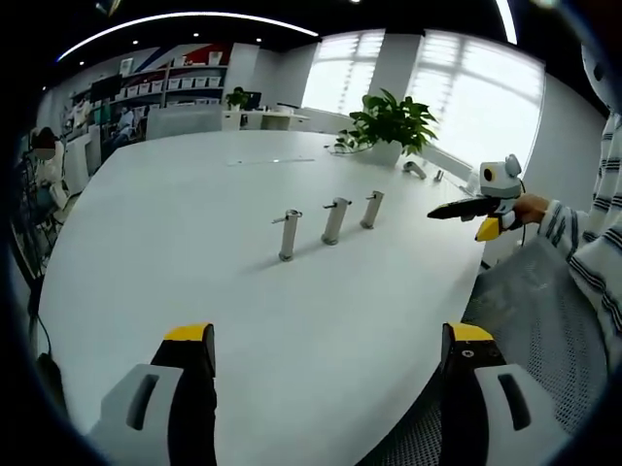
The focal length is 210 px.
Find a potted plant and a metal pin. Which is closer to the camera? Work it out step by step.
Potted plant: pixel (392, 128), depth ≈ 76.2 cm
Metal pin: pixel (367, 220), depth ≈ 35.3 cm
Depths: 35.3 < 76.2
Closer to the camera: metal pin
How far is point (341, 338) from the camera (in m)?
0.177
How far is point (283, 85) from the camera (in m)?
3.812
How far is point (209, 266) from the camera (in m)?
0.207
